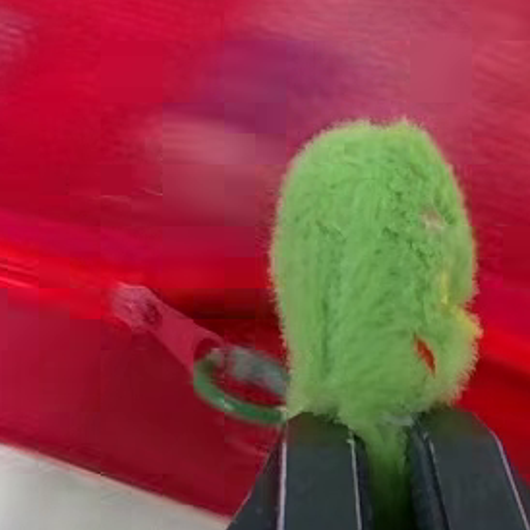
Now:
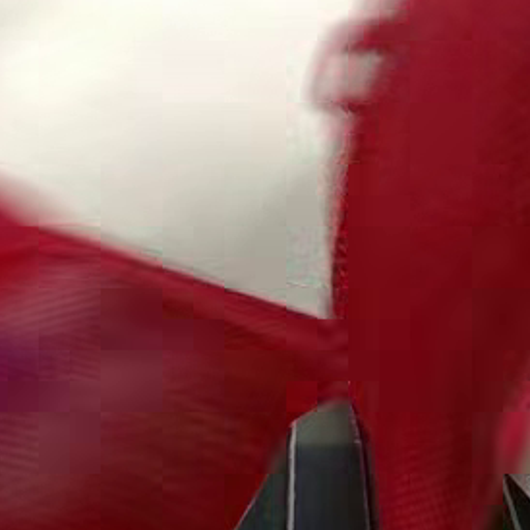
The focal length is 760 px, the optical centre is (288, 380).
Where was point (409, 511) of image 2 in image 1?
on the gripper
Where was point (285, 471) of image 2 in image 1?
on the gripper
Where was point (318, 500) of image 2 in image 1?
on the gripper
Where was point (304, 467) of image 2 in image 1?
on the gripper
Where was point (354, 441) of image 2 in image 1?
on the gripper
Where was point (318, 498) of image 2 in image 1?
on the gripper
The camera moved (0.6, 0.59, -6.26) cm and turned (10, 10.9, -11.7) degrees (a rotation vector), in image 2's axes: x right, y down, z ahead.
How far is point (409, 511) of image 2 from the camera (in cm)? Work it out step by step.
Match in image 1: it moves with the camera, so can't triangulate
Depth by eye: about 6.6 cm
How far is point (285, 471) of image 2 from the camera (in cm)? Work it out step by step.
Match in image 1: it moves with the camera, so can't triangulate
Depth by eye: about 7.0 cm
